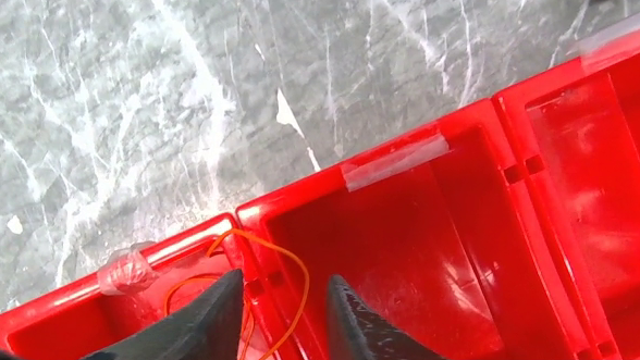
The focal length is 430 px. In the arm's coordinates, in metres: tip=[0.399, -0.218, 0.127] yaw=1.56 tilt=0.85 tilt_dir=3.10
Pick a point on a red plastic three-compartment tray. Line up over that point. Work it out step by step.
Red plastic three-compartment tray: at (492, 228)
Where the gripper would land: (285, 269)
Error right in the image ≈ 0.105 m
Error up in the image ≈ 0.018 m
Image right, in the arm's axes = (cos(yaw), sin(yaw)) = (cos(1.56), sin(1.56)) = (0.011, 1.000)
Image up, in the arm's axes = (-sin(yaw), cos(yaw)) = (-1.000, 0.011)
Move = error right × image right + error up × image up = 0.105 × (0.011, 1.000) + 0.018 × (-1.000, 0.011) = (-0.017, 0.105) m
Goal = tip + move = (0.399, -0.218) + (-0.017, 0.105) = (0.382, -0.113) m
Length of the move = √((-0.017)² + 0.105²) = 0.106 m
Lined up already (within 0.02 m)? 0.106 ≥ 0.02, so no
